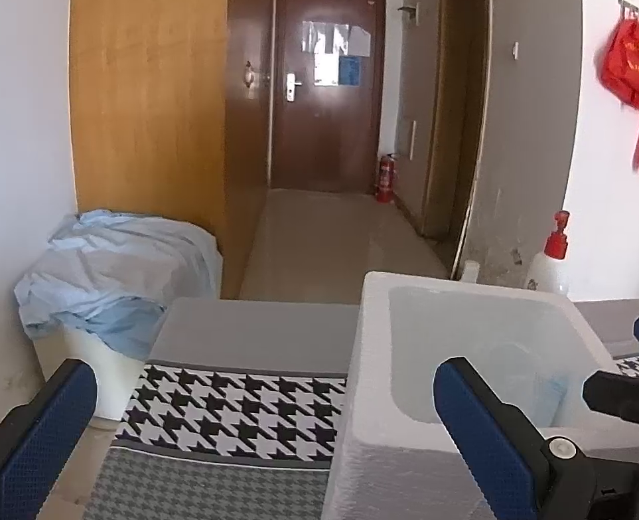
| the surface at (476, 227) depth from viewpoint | 213.0 centimeters |
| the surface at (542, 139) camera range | 146.8 centimeters |
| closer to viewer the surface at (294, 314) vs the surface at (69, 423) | the surface at (69, 423) |
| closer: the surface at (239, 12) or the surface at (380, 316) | the surface at (380, 316) |
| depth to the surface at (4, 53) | 76.7 centimeters |
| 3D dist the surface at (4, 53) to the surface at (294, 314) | 106.1 centimeters |
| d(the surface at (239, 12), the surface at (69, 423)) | 161.1 centimeters |
